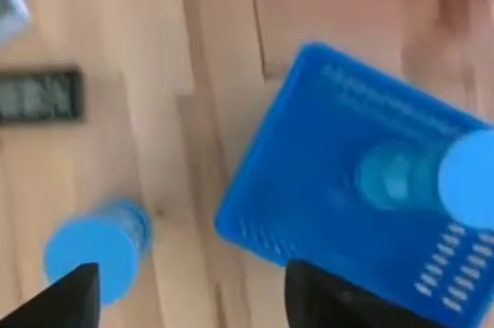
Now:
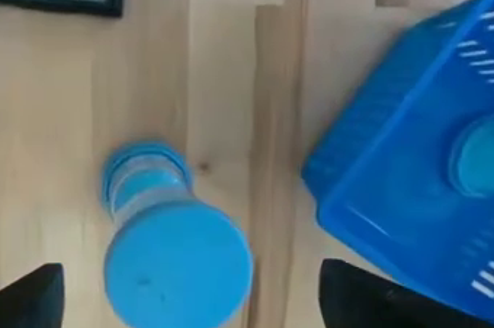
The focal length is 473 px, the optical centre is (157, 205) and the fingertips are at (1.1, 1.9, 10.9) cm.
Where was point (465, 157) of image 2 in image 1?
[363, 176]
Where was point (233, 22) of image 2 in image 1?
[161, 110]
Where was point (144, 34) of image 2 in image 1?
[102, 130]
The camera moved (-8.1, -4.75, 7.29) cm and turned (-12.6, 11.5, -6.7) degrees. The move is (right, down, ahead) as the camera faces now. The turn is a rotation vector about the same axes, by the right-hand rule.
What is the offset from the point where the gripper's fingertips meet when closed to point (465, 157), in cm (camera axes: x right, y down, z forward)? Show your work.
In image 1: (363, 176)
Lens distortion: small
Corrected for the turn = (363, 176) rotated by (12.6, -11.5, 6.7) degrees = (270, 92)
Disparity in x = 270 − 465 = -195 px
Pixels from centre = 270 − 157 = 113 px
Depth = (focal length × move right − pixels from centre × move ahead) ÷ disparity = (473 × (-8.1) − 113 × 7.29) ÷ (-195) = (-3831.3 − 823.77) ÷ (-195) = -4655.07 ÷ (-195) = 23.9 cm
Right of the camera ≈ 15.8 cm
Down from the camera ≈ -2.5 cm
From the fingertips = (right, down, depth) − fingertips = (15.8, -2.5, 23.9) − (1.1, 1.9, 10.9) = (14.7, -4.4, 13.0) cm
Would closing now pinch that exact spot? no
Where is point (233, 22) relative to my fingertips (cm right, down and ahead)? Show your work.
In image 1: (161, 110)
Lens distortion: small
Corrected for the turn = (161, 110) rotated by (12.6, -11.5, 6.7) degrees = (80, -13)
Disparity in x = 80 − 233 = -153 px
Pixels from centre = 80 − 157 = -77 px
Depth = (focal length × move right − pixels from centre × move ahead) ÷ disparity = (473 × (-8.1) − (-77) × 7.29) ÷ (-153) = (-3831.3 − (-561.33)) ÷ (-153) = -3269.97 ÷ (-153) = 21.4 cm
Right of the camera = (x − centre x) × depth ÷ focal length = (233 − 157) × 21.4 ÷ 473 = 3.4 cm
Down from the camera = (y − centre y) × depth ÷ focal length = (22 − 205) × 21.4 ÷ 473 = -8.3 cm
From the fingertips = (right, down, depth) − fingertips = (3.4, -8.3, 21.4) − (1.1, 1.9, 10.9) = (2.3, -10.2, 10.5) cm
Would closing now pinch that exact spot? no
